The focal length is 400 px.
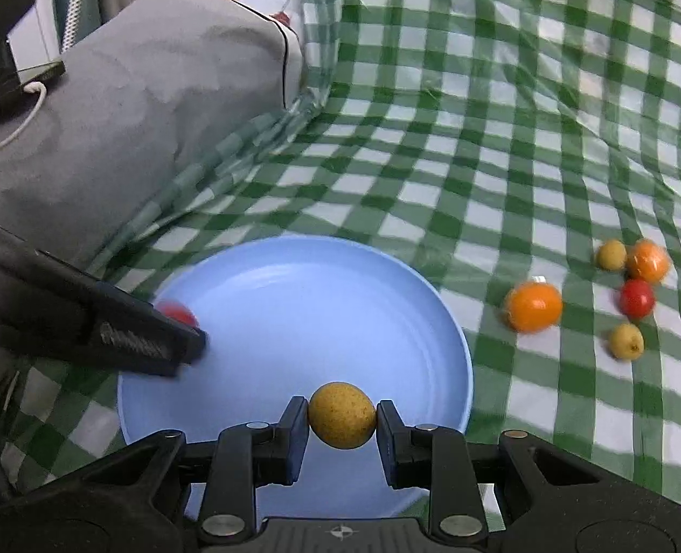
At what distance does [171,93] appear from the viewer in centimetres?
30.6

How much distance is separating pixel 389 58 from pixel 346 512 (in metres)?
0.504

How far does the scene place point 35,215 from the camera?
0.715 ft

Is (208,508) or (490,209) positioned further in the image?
(490,209)

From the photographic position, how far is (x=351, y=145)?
42.2cm

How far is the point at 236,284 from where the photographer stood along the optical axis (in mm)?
265

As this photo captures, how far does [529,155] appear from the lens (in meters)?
0.408

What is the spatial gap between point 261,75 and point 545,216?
12.99 inches

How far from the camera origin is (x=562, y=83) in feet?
1.323

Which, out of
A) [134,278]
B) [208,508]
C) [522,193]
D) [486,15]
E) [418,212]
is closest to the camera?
[208,508]

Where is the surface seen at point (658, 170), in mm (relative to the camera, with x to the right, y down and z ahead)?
(390, -142, 370)

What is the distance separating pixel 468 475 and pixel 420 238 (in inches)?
9.78

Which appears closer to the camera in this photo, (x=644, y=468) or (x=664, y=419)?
(x=644, y=468)

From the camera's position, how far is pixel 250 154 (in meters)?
0.392

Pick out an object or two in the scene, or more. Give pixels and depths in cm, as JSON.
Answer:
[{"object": "yellow fruit", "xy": [342, 415], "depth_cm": 13.0}]

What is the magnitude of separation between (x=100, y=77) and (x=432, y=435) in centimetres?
34.0

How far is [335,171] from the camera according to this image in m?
0.382

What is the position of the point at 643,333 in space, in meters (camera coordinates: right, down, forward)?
(0.231, 0.037, 0.242)
